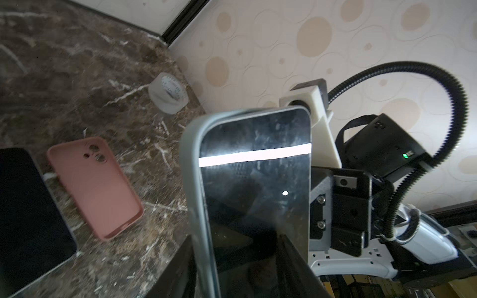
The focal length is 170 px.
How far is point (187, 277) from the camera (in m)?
0.073
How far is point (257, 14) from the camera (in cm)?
56.5
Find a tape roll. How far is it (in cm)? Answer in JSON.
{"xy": [168, 96], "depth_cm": 43.0}
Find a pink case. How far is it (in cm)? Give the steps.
Pixel: (95, 186)
Opposite edges: (71, 141), (123, 230)
Size in pixels = sqrt((123 - 71)^2 + (230 - 141)^2) = 103 px
Physical size ≈ 15.2 cm
Depth = focal length * physical size / size in pixels = 170 * 15.2 / 103 = 25.1 cm
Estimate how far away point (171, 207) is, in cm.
35.7
